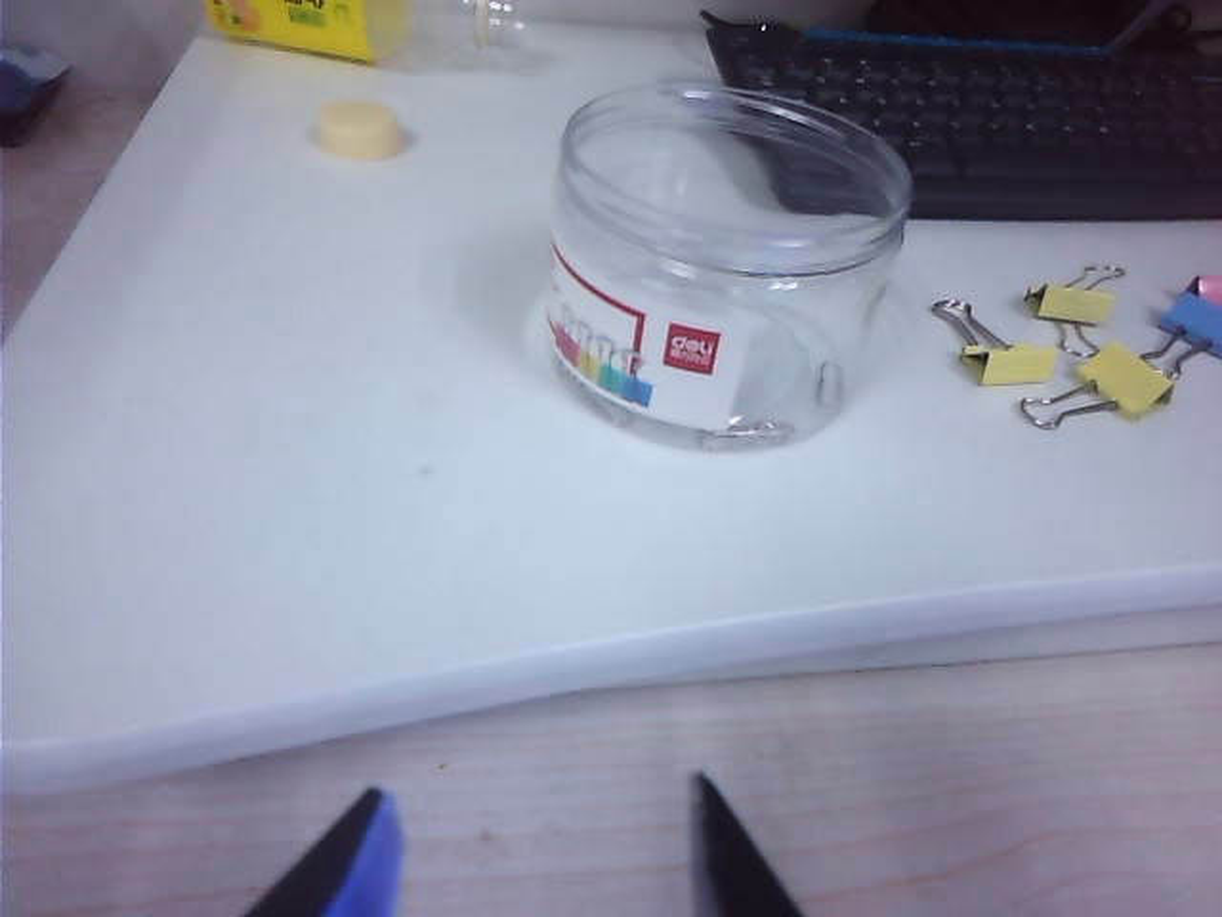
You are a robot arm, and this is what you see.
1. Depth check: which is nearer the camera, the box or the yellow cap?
the box
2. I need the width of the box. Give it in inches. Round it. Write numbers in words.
four inches
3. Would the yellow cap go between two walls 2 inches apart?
yep
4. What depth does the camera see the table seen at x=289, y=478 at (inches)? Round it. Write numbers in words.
nine inches
